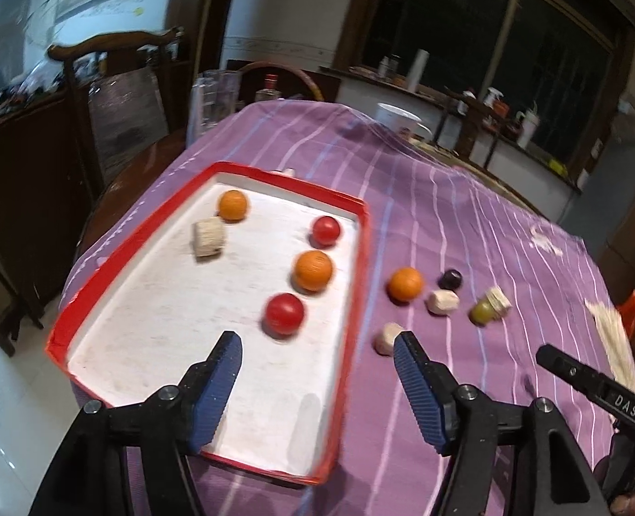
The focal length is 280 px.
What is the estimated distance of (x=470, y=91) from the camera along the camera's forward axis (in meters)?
1.307

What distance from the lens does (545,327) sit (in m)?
0.289

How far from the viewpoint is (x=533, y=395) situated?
0.202 meters

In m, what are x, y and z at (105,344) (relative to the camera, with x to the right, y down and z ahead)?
(-0.163, 0.065, 0.163)

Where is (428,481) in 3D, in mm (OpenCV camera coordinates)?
(79, 159, 141)

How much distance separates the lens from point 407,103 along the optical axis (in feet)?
4.772

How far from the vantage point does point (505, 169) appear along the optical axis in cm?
143.9

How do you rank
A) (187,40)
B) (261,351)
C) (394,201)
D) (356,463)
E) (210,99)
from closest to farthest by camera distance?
(356,463) < (261,351) < (394,201) < (210,99) < (187,40)

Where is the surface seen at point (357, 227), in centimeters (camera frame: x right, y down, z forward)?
(4.8, -3.7, 33.7)

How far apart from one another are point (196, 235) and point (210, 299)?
6.2 centimetres

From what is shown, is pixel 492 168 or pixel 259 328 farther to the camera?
pixel 492 168

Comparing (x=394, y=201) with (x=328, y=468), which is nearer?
(x=328, y=468)

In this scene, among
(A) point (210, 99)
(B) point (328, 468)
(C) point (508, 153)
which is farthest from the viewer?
(C) point (508, 153)

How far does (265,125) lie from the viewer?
44.9 centimetres

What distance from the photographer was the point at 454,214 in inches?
17.76

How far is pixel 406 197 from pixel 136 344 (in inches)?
16.74

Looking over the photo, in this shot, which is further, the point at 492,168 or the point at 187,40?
the point at 492,168

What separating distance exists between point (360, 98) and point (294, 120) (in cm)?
129.0

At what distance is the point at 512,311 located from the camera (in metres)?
0.297

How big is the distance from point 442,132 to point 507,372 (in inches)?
62.86

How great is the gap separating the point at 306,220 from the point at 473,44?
5.855 feet

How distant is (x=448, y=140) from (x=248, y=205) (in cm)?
158.9

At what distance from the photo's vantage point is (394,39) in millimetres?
1298
